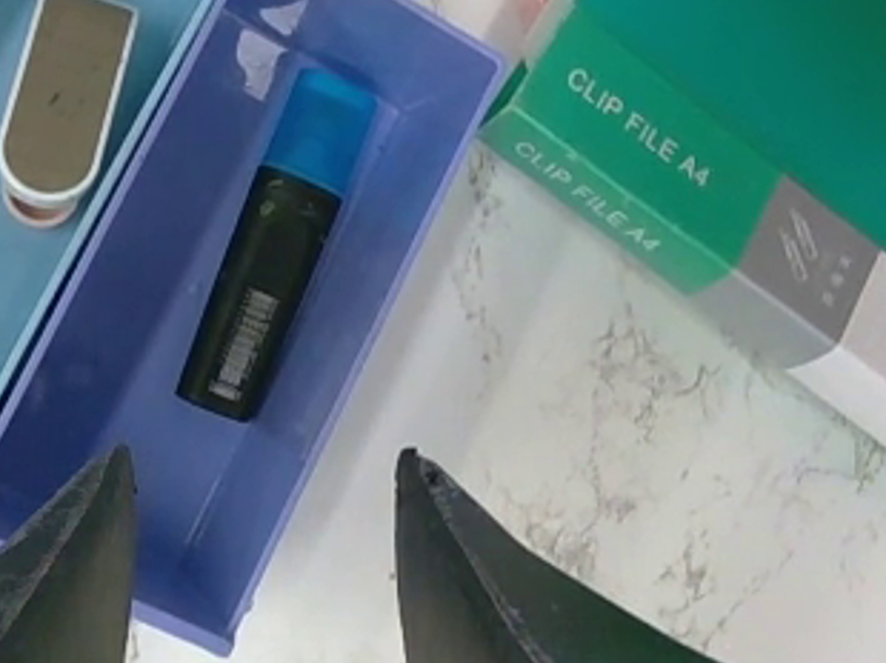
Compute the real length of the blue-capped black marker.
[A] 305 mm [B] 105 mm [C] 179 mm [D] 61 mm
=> B
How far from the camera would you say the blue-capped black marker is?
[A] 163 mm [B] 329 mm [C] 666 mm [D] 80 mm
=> B
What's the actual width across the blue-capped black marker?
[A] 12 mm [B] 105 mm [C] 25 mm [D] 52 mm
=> C
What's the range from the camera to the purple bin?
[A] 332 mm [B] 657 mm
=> A
